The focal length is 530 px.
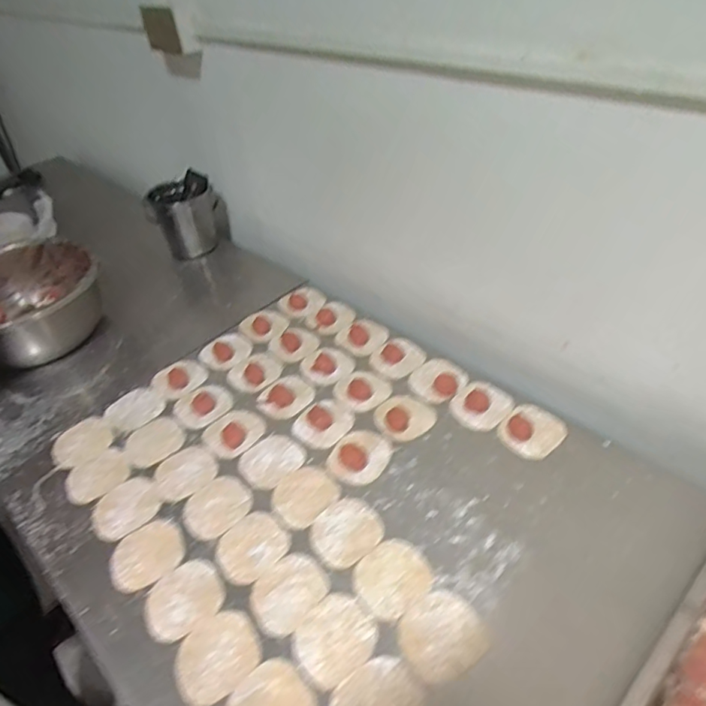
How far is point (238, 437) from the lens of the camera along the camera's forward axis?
2.473 ft

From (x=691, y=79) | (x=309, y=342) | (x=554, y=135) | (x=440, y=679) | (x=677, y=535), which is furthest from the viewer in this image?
(x=309, y=342)

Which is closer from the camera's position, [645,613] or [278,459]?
[645,613]

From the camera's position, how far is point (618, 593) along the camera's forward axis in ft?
1.785

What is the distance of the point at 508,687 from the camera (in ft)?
1.638

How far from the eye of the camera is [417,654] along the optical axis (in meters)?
0.527

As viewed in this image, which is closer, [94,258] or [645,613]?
[645,613]

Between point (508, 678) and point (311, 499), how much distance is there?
29.4 centimetres

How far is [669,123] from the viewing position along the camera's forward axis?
0.721 m

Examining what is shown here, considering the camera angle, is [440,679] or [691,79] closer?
[440,679]

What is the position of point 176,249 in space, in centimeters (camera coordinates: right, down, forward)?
(-38.5, -22.5, 114.6)

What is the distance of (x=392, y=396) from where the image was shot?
0.791 metres

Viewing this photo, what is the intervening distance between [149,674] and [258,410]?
0.360 meters

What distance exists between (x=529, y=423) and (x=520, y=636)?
28.4cm

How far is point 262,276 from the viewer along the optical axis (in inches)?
44.65

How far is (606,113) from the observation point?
0.752 meters

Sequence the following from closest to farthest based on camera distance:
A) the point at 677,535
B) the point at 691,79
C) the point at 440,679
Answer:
the point at 440,679 → the point at 677,535 → the point at 691,79

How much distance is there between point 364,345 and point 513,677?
513 millimetres

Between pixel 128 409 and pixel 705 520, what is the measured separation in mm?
779

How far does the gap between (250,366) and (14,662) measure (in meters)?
1.051

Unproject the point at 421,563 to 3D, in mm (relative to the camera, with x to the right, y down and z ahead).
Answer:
(78, 239, 596)

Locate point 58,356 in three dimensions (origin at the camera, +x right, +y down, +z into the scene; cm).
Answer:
(-53.9, 0.6, 96.2)

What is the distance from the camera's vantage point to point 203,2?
868 mm
